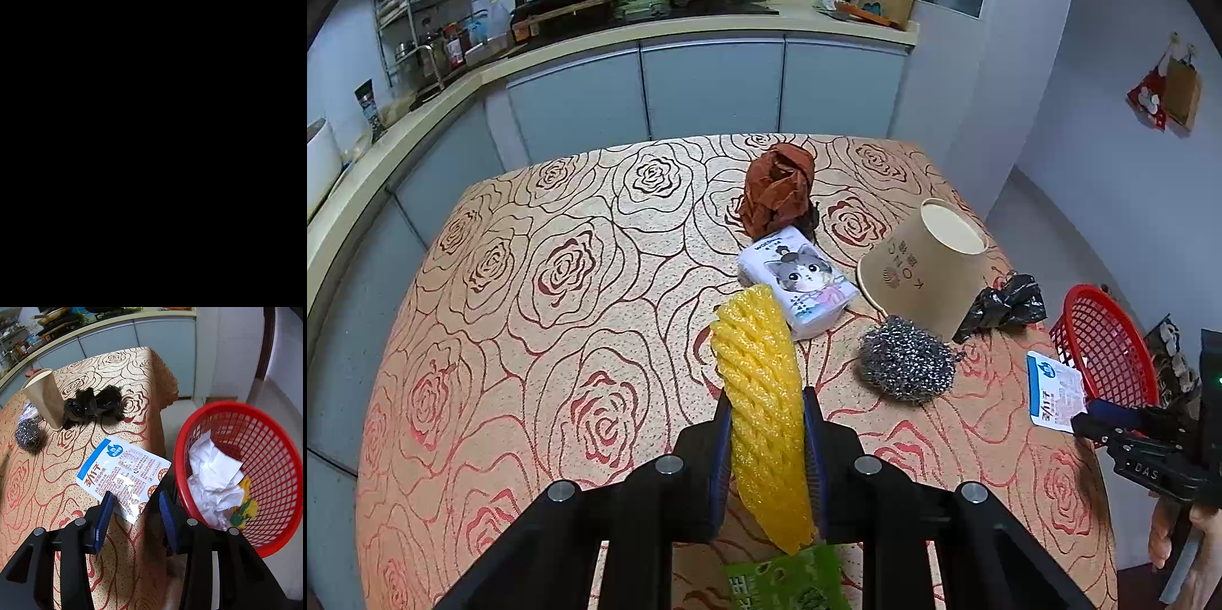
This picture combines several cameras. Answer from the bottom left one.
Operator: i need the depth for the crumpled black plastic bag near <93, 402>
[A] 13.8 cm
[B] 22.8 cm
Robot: [A] 13.8 cm
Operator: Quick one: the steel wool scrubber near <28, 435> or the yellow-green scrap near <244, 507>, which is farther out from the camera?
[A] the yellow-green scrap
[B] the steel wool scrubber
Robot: [A] the yellow-green scrap
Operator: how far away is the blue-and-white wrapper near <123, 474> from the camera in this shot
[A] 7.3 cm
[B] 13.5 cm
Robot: [B] 13.5 cm
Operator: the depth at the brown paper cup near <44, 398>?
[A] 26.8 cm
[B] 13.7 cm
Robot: [B] 13.7 cm
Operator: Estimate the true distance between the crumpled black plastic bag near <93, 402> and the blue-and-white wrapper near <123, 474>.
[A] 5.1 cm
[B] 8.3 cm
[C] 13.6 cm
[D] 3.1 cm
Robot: [B] 8.3 cm
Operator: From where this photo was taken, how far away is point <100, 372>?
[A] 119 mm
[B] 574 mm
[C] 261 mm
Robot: [C] 261 mm
